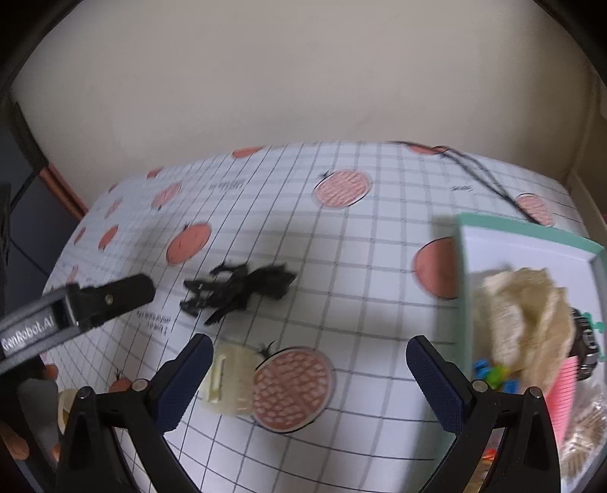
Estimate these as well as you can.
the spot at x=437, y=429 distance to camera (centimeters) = 11
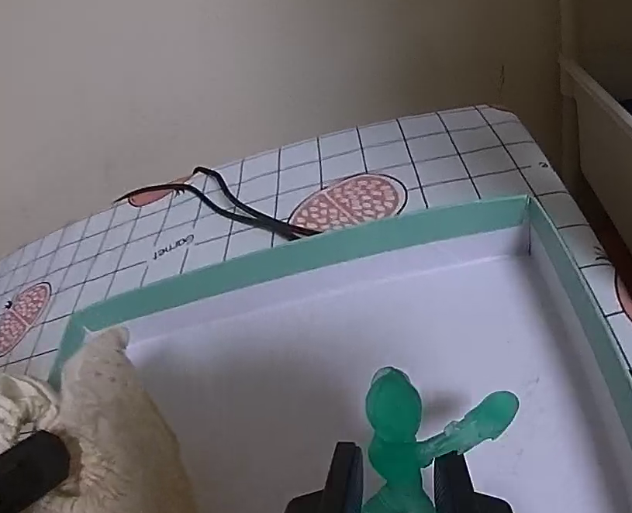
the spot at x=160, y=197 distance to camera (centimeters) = 36
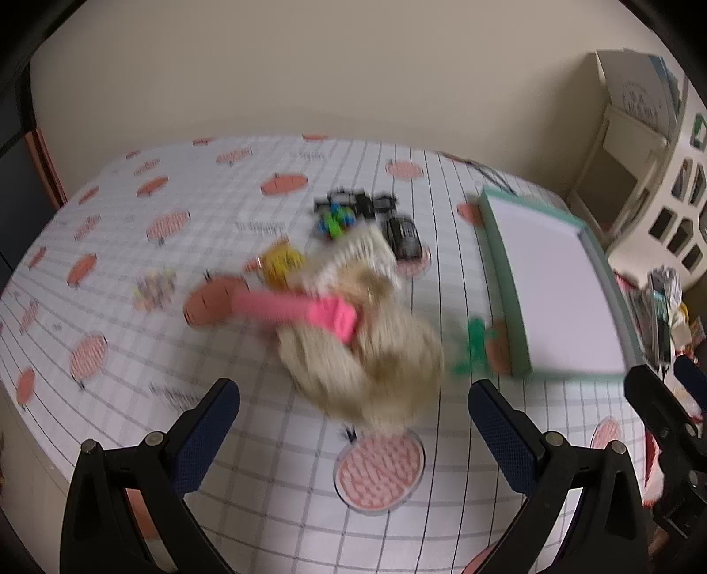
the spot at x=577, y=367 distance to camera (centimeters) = 22
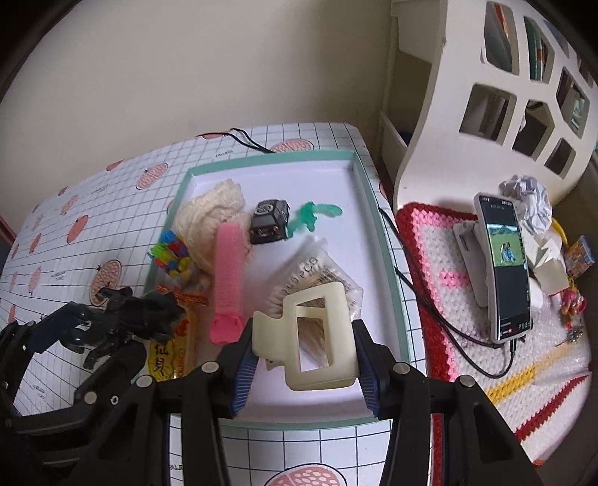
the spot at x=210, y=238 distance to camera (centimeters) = 20
